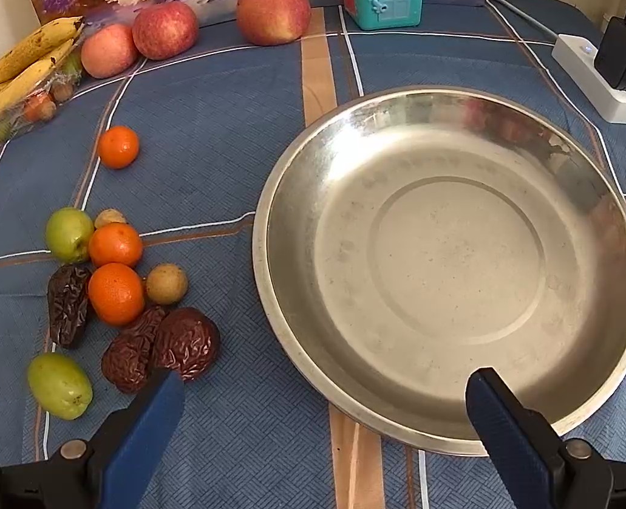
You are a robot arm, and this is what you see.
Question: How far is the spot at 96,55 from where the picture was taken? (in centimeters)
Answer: Approximately 32.4 cm.

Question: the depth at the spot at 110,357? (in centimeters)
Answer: Approximately 17.3 cm.

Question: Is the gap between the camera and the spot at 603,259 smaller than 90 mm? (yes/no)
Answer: No.

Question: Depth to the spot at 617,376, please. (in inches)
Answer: Approximately 5.0 in.

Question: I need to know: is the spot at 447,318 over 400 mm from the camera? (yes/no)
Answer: No.

